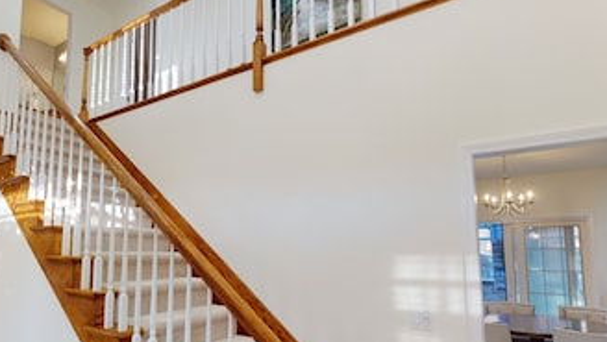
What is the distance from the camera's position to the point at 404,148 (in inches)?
93.3

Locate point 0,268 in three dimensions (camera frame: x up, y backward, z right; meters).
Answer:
(-0.72, -2.64, -2.20)

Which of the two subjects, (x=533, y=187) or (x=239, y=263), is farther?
(x=533, y=187)

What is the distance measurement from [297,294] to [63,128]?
204 centimetres

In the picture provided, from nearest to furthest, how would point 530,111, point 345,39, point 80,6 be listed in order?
point 530,111 → point 345,39 → point 80,6

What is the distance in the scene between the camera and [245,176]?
2911 millimetres

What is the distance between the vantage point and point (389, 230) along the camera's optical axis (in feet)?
7.59

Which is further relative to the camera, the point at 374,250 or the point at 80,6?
the point at 80,6

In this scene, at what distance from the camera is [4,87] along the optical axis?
3.12 meters

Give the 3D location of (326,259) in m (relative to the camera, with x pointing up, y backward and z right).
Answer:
(-0.57, -2.48, 0.13)

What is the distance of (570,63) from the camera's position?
2.08m

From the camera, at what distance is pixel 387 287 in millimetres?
2251

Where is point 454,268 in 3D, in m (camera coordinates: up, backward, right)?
(-0.52, -2.08, 0.76)

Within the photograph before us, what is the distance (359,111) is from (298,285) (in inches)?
45.8

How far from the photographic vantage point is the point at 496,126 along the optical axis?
2163 mm

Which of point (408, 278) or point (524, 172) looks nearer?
point (408, 278)

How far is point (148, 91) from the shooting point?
378 centimetres

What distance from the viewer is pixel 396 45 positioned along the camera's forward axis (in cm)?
251

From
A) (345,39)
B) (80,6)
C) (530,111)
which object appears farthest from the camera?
(80,6)

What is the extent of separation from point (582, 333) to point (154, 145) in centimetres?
395

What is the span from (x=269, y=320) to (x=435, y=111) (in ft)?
5.41

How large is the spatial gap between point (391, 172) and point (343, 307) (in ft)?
2.80

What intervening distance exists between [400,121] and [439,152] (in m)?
0.30
